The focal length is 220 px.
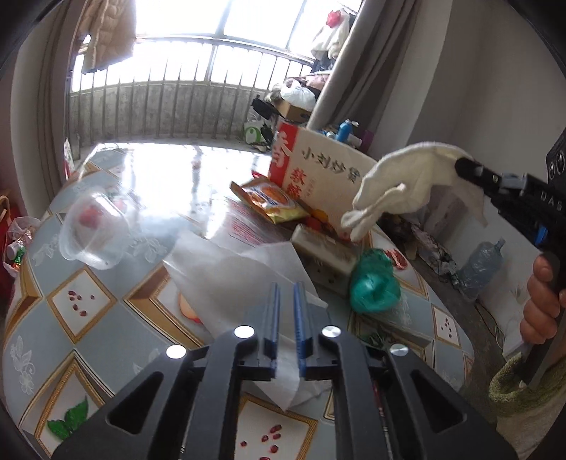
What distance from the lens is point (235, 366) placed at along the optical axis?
6.1 centimetres

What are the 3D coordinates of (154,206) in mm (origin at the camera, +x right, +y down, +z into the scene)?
(-182, -46, 269)

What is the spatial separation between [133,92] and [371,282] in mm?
2395

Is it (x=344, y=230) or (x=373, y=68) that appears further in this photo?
(x=373, y=68)

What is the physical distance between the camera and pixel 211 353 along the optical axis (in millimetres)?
65

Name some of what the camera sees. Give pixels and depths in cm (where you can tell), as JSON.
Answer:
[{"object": "white paper sheet", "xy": [241, 276]}, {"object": "small carton", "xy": [325, 251], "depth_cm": 23.3}, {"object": "green plastic bag", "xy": [375, 287], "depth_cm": 20.0}, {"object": "orange snack wrapper", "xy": [272, 200], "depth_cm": 28.6}, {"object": "clear plastic cup", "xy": [94, 230]}, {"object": "tall red-and-white paper bag", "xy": [318, 170], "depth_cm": 28.0}]

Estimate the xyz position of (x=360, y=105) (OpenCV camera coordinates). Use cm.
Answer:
(53.2, -91.7, 122.9)

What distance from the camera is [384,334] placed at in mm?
215

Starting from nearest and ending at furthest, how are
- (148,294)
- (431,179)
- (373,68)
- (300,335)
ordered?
(300,335)
(431,179)
(148,294)
(373,68)

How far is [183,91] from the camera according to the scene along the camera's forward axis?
1588 mm

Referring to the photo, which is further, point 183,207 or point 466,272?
point 466,272

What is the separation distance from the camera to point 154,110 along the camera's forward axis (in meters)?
1.59

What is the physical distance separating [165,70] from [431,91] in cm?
217.5

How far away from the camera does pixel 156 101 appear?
5.036 feet

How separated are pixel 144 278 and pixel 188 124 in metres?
2.21

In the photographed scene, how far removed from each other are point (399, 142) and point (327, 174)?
48.66 inches

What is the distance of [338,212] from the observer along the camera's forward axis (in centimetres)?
30.3

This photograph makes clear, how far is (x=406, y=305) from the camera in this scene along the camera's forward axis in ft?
0.85
